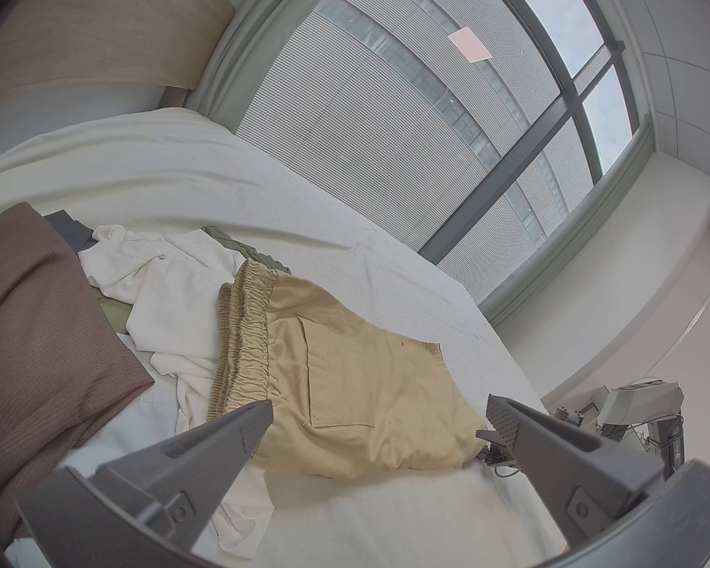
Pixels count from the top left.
Estimate how far from the lens the spot at (374, 489) is. Report lengths in millimetres. Number only.
202
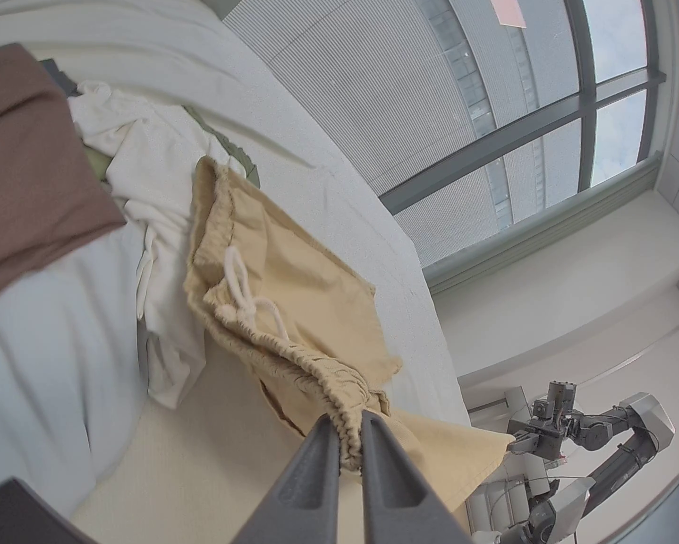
Estimate how far from the lens the spot at (142, 309) is. Report lengths in millimetres. Number only.
154
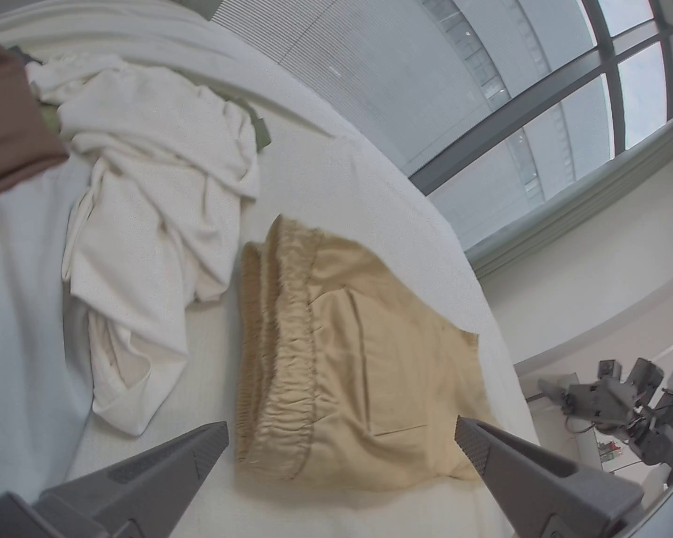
Estimate how far from the lens the spot at (398, 302) is. Report lengths in millimetres. Number only.
285
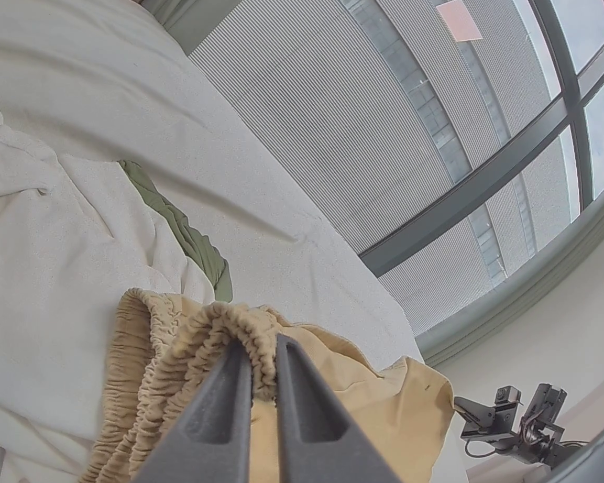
Estimate how far from the lens the spot at (463, 282) is. Report lengths in millimetres. Number only.
1599
